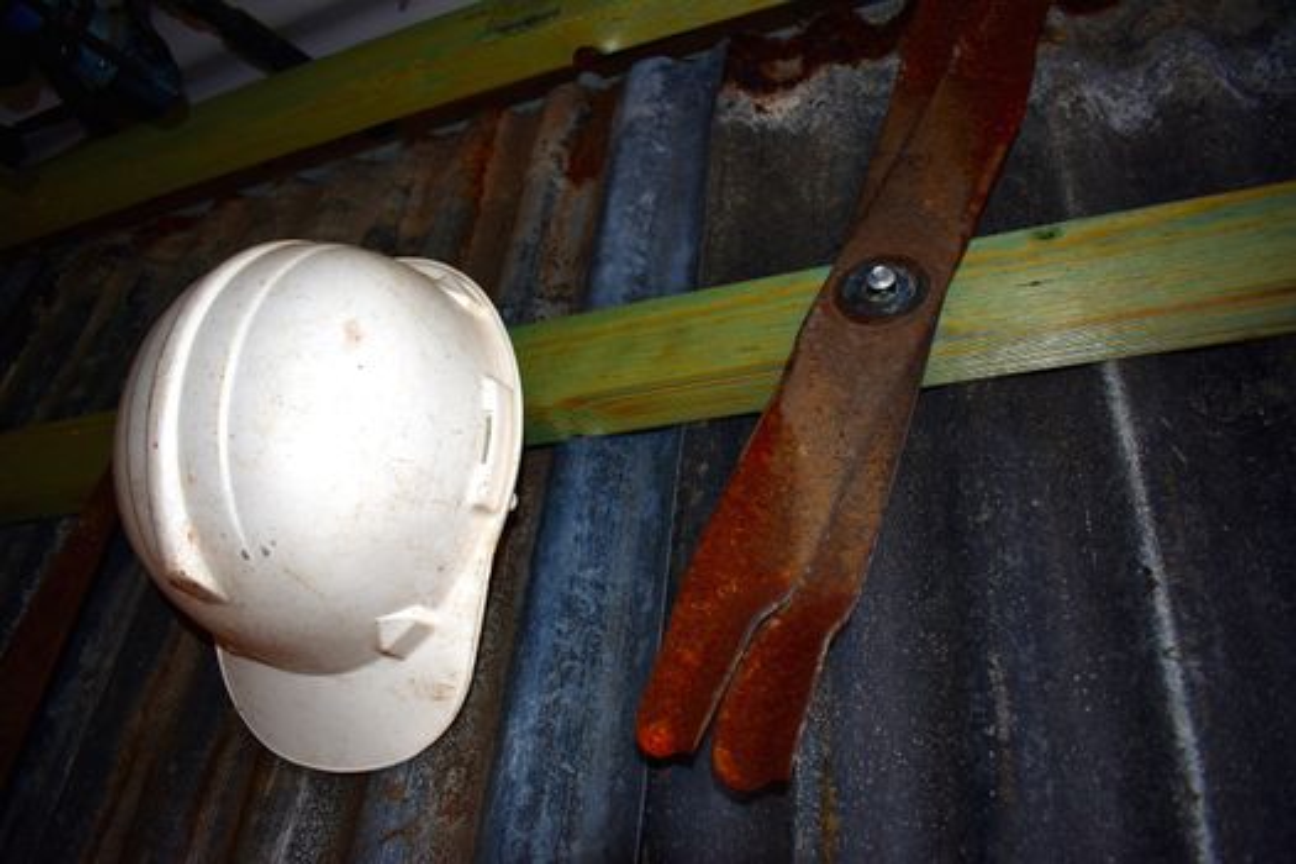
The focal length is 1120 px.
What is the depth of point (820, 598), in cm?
45.9
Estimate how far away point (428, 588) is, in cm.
58.4
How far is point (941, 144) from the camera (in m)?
0.555
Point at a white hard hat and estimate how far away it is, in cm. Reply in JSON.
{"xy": [327, 487], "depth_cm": 54.2}
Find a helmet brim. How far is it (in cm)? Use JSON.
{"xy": [346, 709], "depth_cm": 60.4}
